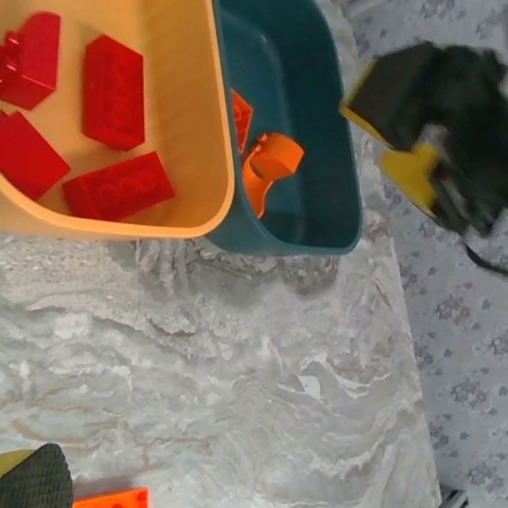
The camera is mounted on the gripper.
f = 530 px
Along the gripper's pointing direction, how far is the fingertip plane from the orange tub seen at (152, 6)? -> 355 millimeters
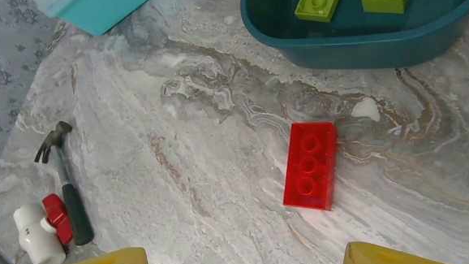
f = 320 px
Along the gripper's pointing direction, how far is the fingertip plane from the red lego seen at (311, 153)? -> 139 millimeters
